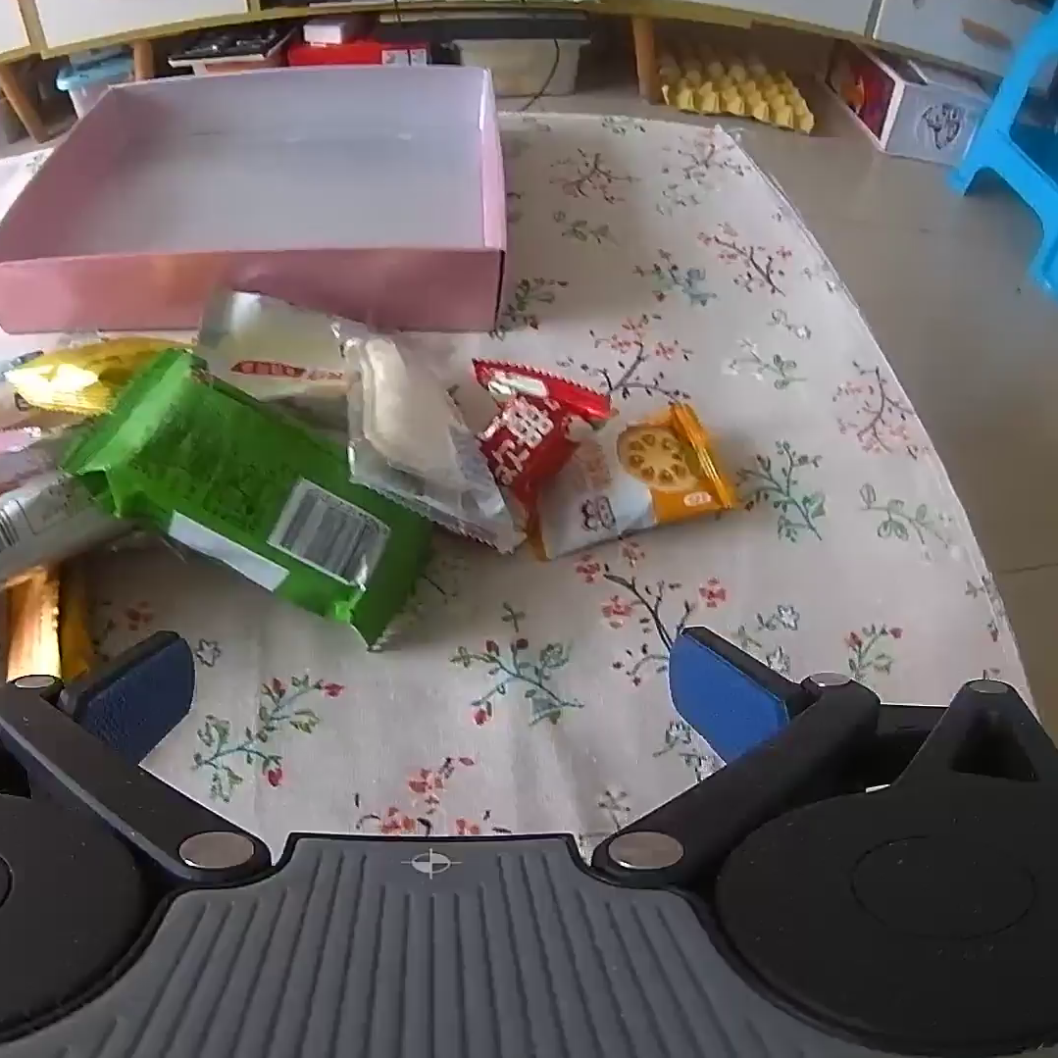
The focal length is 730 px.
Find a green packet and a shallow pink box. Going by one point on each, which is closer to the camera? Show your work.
Green packet: at (195, 458), depth ≈ 19.9 cm
Shallow pink box: at (347, 192), depth ≈ 38.4 cm
Comparison: 19.9 < 38.4
Closer: green packet
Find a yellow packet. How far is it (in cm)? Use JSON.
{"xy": [80, 378], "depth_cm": 22.5}
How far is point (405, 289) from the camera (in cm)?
30.0
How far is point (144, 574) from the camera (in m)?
0.246
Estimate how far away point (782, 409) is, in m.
0.287
